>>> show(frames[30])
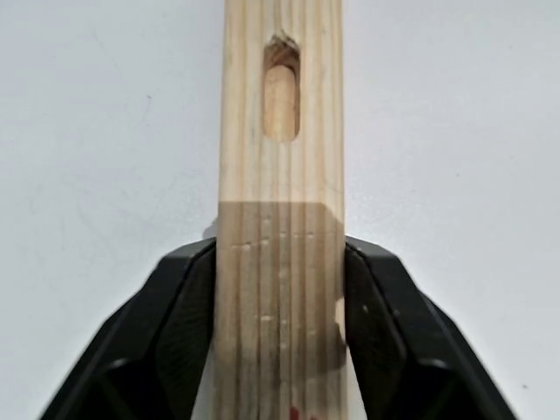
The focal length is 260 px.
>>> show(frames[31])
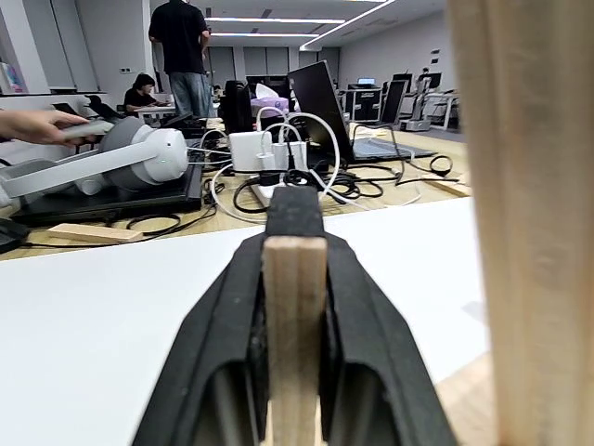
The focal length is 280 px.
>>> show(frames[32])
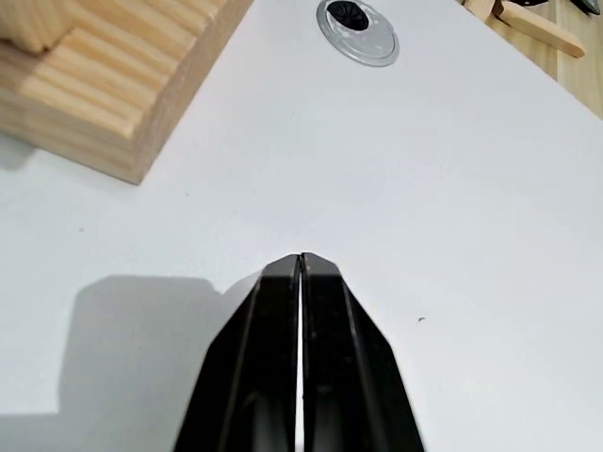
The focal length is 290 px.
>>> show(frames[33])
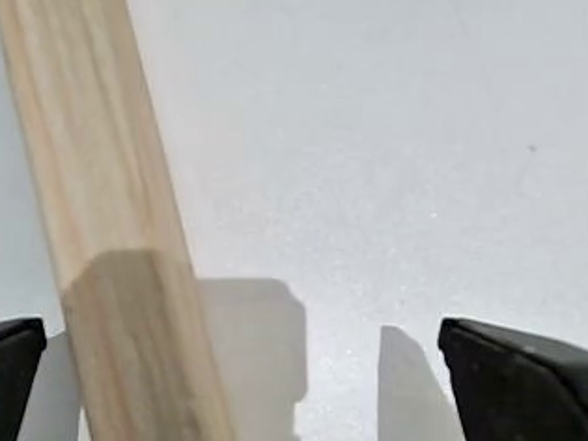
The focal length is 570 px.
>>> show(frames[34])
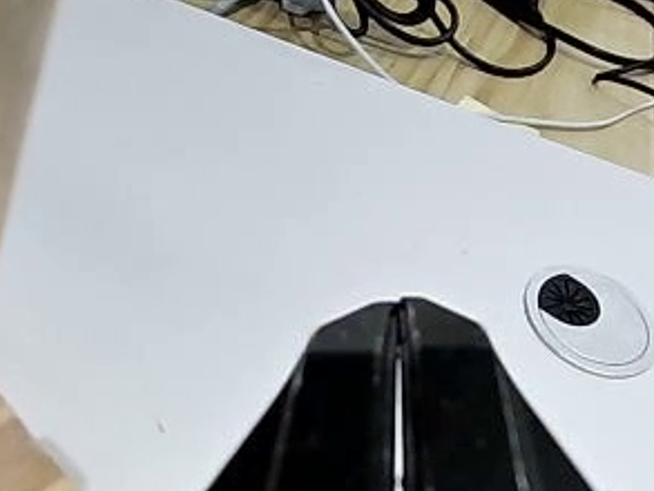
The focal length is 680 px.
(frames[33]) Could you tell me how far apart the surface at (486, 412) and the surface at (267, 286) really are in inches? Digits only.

2

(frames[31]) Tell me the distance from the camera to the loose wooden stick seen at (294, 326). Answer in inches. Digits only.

3

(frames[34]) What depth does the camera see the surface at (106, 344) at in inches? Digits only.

9

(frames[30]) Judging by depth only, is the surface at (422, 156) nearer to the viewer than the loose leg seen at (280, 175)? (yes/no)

no

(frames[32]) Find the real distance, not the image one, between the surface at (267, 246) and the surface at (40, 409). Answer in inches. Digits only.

3

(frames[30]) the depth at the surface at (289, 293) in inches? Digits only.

3

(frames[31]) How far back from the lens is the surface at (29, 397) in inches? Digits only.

6

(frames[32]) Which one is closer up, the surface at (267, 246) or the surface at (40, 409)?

surface at (40, 409)

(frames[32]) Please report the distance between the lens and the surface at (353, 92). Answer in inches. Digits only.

6

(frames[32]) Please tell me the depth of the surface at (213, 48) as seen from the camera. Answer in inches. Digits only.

5

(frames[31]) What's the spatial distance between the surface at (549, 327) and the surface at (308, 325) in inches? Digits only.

3

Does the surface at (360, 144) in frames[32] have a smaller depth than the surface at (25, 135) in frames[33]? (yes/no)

no

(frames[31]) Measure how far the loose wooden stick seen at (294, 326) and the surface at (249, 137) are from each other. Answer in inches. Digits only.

18

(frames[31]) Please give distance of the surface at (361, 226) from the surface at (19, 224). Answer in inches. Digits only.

17

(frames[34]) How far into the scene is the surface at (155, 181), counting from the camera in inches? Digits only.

11

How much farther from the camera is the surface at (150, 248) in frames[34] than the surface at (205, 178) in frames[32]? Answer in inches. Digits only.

5

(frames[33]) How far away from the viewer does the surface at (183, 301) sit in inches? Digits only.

4

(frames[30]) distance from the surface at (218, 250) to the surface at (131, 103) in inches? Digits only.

3

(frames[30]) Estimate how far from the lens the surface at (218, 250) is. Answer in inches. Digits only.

3

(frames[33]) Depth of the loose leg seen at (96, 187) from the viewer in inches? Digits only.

4

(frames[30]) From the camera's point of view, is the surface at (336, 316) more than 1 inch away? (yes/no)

yes

